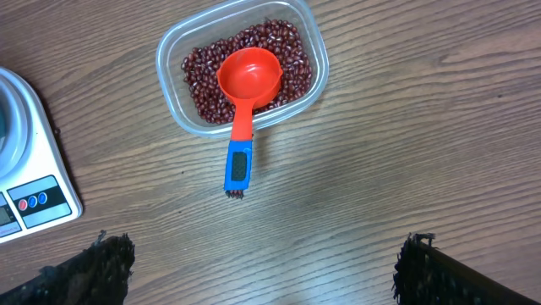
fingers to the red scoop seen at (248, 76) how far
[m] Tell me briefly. approx 0.23m
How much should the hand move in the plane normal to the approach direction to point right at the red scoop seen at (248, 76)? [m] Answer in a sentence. It's 0.02m left and 0.02m up.
